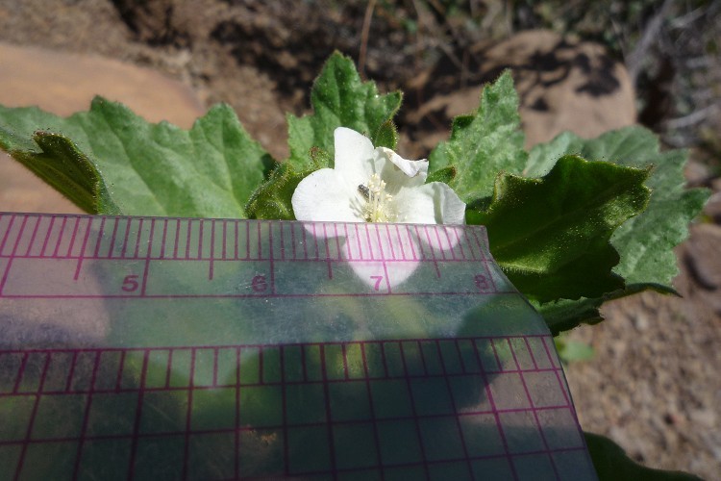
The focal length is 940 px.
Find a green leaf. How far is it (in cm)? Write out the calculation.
Location: (640, 229)
Endpoints: (598, 319), (636, 127)
Apparent size = √((636 − 598)² + (319 − 127)²) = 196 px
Actual size ≈ 2.2 cm
Distance = focal length × actual size ÷ apparent size = 940 × 2.2 ÷ 196 = 10.6 cm
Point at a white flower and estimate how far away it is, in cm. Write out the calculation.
Location: (374, 189)
Endpoints: (303, 179), (464, 204)
Apparent size = √((464 − 303)² + (204 − 179)²) = 163 px
Actual size ≈ 1.6 cm
Distance = focal length × actual size ÷ apparent size = 940 × 1.6 ÷ 163 = 9.2 cm
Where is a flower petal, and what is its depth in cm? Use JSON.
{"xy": [326, 198], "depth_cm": 8.6}
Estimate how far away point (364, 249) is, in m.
0.084
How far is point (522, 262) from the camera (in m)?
0.091
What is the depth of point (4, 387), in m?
0.072
